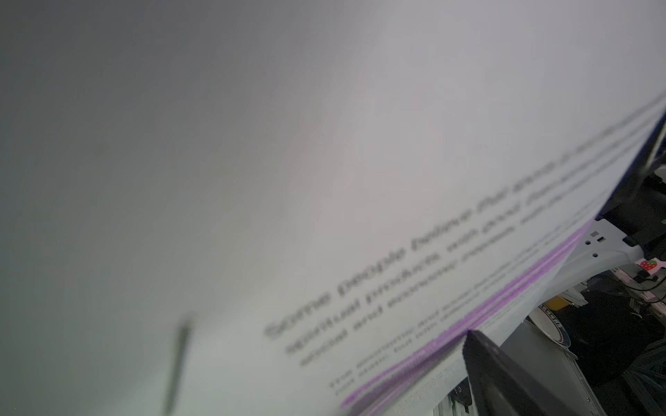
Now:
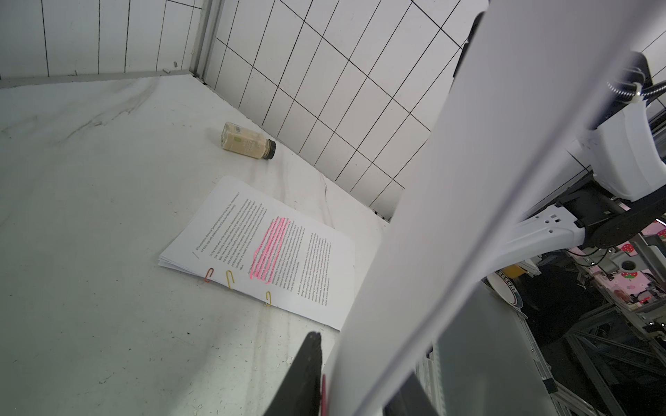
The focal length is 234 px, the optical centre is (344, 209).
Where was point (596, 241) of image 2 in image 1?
moved
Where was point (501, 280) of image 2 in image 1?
[544, 315]
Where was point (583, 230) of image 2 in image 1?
moved
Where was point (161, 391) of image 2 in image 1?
out of view
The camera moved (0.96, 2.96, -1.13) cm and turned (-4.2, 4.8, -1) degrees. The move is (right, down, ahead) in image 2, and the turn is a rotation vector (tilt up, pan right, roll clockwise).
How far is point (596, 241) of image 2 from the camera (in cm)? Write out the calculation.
In image 1: it moved, so can't triangulate
Depth by eye ≈ 37.1 cm
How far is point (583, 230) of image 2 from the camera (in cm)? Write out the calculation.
In image 1: it moved, so can't triangulate
Depth by eye ≈ 37.5 cm
